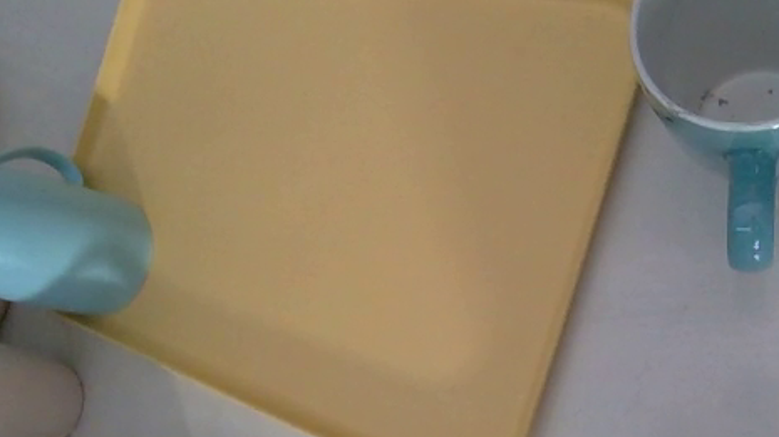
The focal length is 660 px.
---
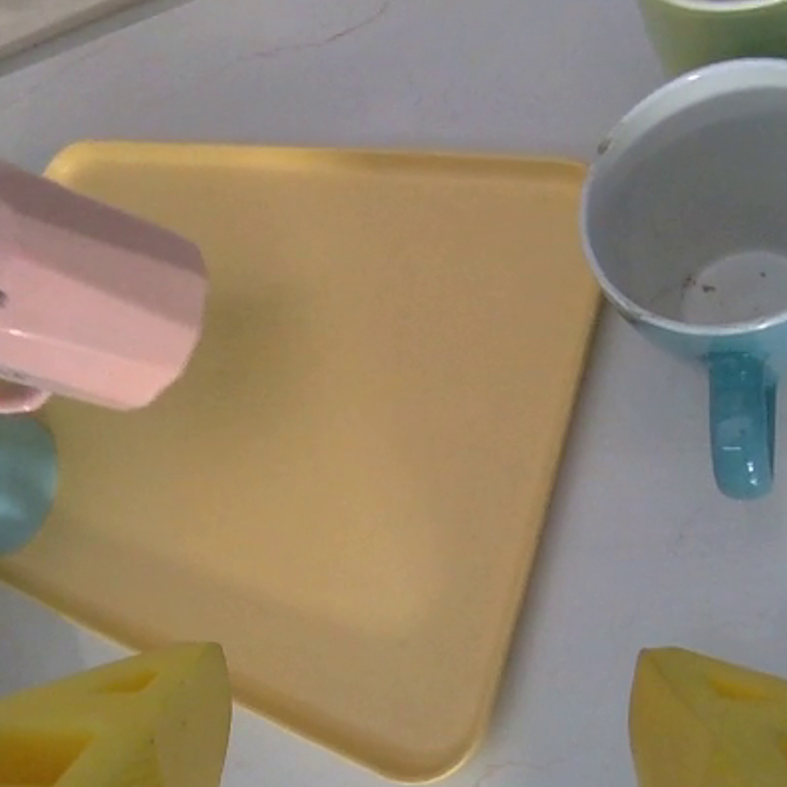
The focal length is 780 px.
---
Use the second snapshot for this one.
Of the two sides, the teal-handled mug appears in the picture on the right.
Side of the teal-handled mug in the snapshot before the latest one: left.
